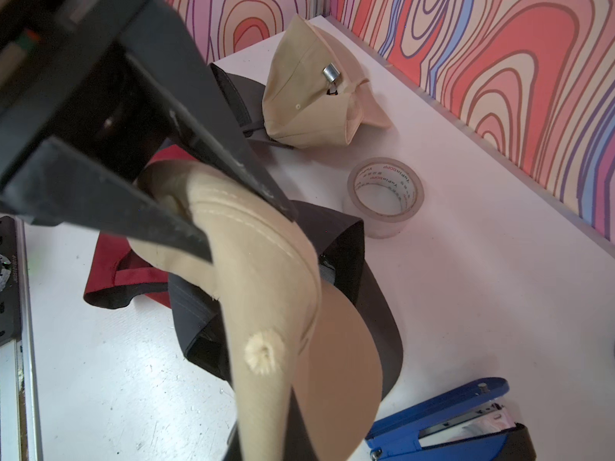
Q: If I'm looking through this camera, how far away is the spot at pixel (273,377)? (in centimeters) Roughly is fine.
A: 7 centimeters
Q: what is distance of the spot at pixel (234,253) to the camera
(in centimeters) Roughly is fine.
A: 8 centimeters
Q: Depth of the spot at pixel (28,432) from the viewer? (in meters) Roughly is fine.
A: 0.26 meters
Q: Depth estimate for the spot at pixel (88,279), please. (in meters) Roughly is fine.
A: 0.28 meters
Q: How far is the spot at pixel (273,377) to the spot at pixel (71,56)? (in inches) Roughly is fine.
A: 4 inches
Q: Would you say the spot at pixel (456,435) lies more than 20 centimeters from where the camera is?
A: yes
